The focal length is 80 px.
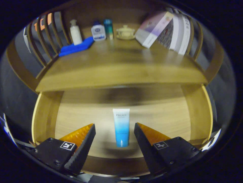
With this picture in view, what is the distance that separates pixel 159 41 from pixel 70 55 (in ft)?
1.257

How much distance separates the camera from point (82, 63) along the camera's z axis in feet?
0.573

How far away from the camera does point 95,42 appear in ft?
0.896

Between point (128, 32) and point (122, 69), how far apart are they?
0.841 feet

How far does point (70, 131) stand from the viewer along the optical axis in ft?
0.614

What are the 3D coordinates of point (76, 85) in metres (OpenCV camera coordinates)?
(-0.082, -0.013, 0.134)

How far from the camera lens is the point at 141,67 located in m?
0.155

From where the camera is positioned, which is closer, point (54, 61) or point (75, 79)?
point (75, 79)

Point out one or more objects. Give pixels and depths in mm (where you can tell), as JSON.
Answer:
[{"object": "lidded cup", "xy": [125, 31], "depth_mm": 246}, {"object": "countertop", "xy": [116, 68], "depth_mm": 154}, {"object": "drawer", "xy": [45, 114]}, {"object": "blue cloth", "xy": [75, 47], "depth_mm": 224}]

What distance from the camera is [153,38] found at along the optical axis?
0.192 m

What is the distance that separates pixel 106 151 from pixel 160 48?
407mm

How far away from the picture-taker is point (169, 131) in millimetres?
180

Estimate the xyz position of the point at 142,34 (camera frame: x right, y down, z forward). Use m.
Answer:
(0.082, -0.238, 0.218)

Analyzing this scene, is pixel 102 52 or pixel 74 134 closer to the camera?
pixel 74 134

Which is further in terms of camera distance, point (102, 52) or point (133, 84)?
point (102, 52)

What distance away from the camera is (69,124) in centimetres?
20.0

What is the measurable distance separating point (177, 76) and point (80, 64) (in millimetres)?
228

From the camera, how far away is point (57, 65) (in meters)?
0.189
